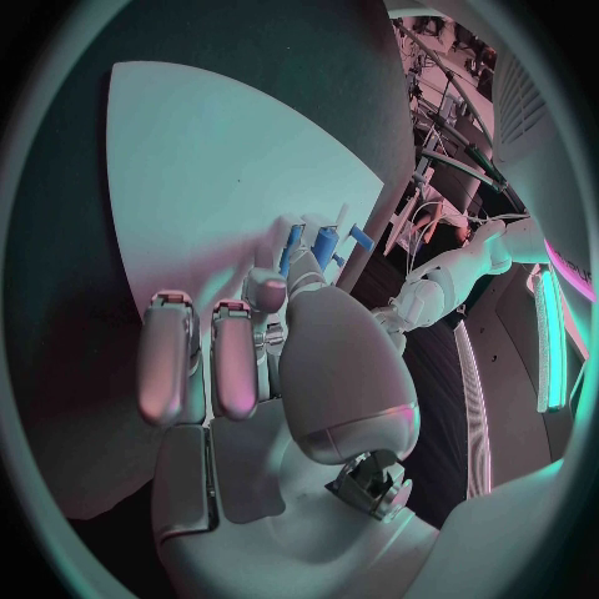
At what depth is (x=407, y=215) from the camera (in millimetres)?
1282

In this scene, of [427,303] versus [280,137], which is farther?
[427,303]

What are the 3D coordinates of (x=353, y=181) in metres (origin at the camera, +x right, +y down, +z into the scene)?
(0.074, -0.118, 0.184)

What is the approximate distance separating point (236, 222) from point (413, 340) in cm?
198.0

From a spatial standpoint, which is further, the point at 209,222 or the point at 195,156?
the point at 209,222

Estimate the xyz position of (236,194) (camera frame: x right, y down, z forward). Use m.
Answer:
(-0.035, -0.050, 0.089)

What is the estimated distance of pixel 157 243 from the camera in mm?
68

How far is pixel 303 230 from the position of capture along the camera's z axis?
14.3 centimetres

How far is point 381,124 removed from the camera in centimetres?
15.6

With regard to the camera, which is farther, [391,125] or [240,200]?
[391,125]

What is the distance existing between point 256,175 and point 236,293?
0.262ft

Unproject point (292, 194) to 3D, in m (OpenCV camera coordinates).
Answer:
(-0.002, -0.067, 0.124)

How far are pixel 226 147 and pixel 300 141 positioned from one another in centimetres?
5.6

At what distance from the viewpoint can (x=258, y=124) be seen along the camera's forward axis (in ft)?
0.238

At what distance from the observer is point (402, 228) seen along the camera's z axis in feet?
4.676

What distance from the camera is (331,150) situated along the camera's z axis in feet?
0.410

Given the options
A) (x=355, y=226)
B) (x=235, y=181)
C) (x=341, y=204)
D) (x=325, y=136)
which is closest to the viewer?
(x=235, y=181)

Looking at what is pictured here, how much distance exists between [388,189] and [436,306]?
24.3 cm

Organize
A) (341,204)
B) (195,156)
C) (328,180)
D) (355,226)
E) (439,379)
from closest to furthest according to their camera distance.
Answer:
(195,156), (328,180), (341,204), (355,226), (439,379)

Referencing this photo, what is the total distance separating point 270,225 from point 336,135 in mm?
89

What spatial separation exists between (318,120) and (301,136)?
21 millimetres

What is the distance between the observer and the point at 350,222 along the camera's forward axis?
0.242 metres

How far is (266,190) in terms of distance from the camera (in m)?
0.104
